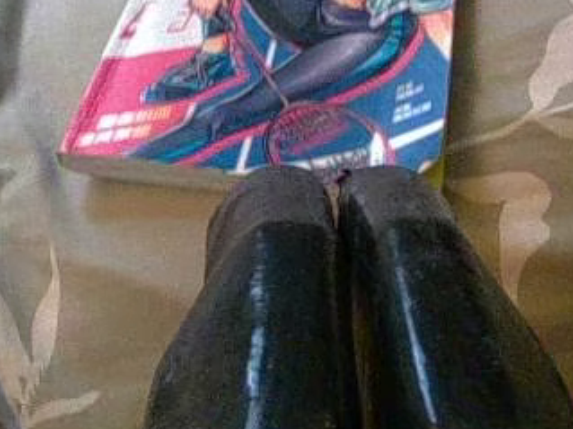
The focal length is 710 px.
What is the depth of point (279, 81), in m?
0.27
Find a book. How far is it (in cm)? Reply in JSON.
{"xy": [282, 35], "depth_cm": 28.3}
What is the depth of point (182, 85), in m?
0.27
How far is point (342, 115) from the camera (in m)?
0.26
